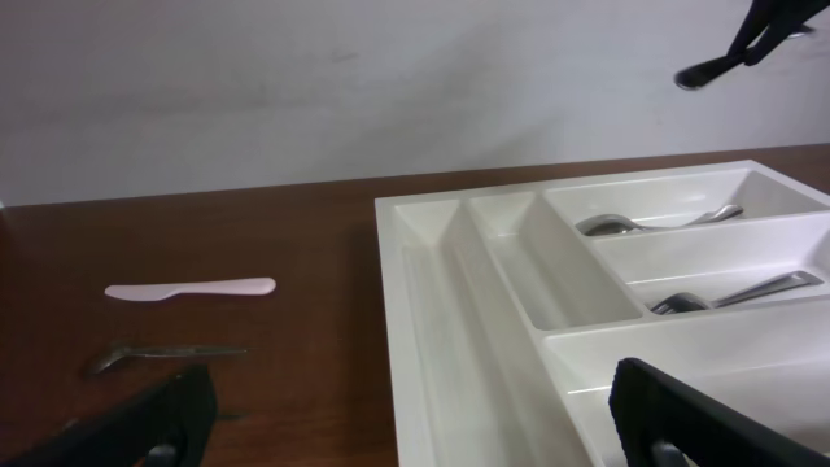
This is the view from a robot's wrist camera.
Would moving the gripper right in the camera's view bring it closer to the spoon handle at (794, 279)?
Yes
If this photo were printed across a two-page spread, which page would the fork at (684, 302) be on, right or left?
Right
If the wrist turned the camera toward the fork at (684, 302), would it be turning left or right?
Right
